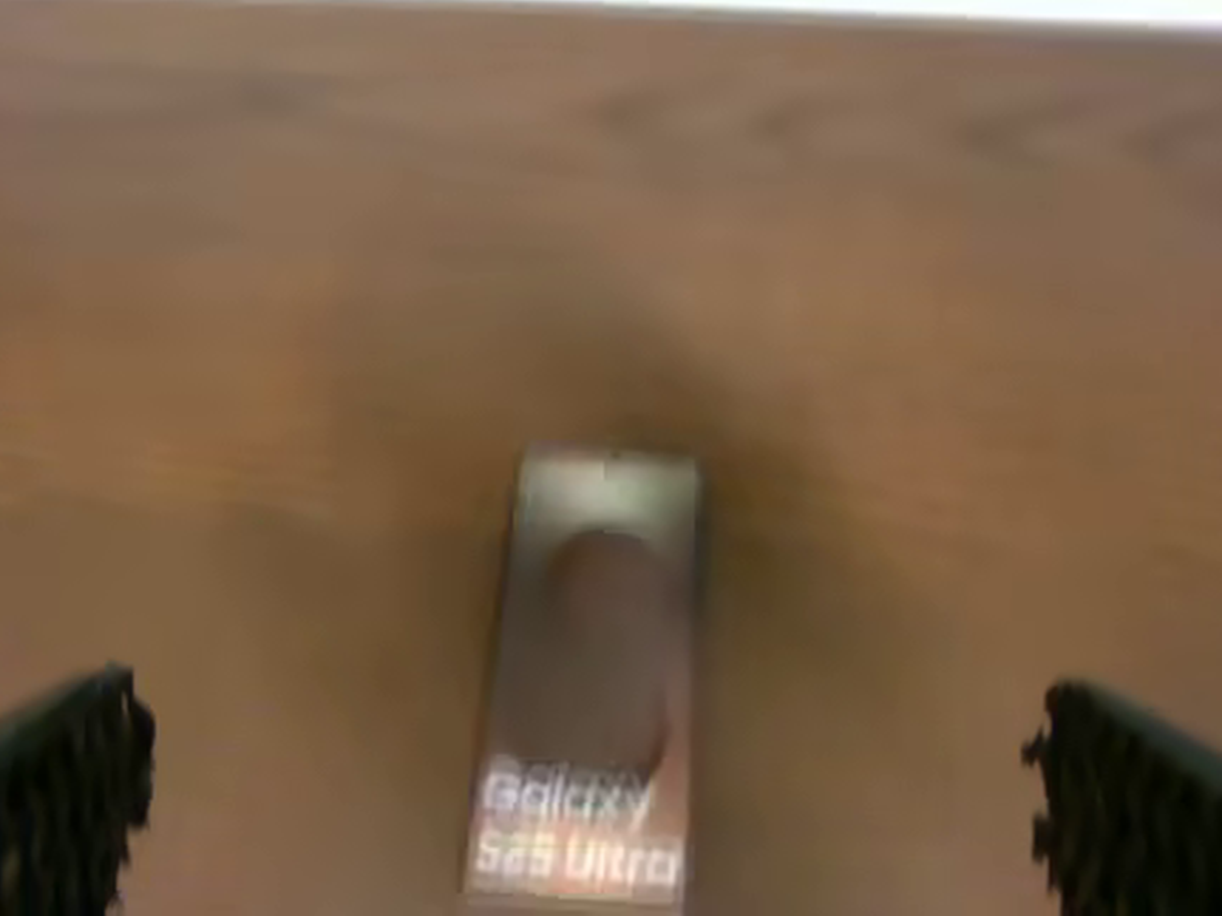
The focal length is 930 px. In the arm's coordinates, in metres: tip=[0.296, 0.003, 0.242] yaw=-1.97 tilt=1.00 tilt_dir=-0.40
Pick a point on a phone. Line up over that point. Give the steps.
Phone: pixel (599, 662)
Spot straight below the gripper: (598, 889)
Gap right in the picture ≈ 0.000 m
Gap up in the picture ≈ 0.077 m
Picture right, in the arm's axes = (cos(yaw), sin(yaw)) = (cos(-1.97), sin(-1.97)) = (-0.389, -0.921)
Picture up, in the arm's axes = (-sin(yaw), cos(yaw)) = (0.921, -0.389)
Move = gap right · picture right + gap up · picture up = 0.000 · (-0.389, -0.921) + 0.077 · (0.921, -0.389) = (0.071, -0.030) m
Target = tip + move = (0.296, 0.003) + (0.071, -0.030) = (0.367, -0.027) m
Length of the move = √(0.071² + (-0.030)²) = 0.077 m
Lined up before moving (within 0.02 m)? 0.077 ≥ 0.02, so no
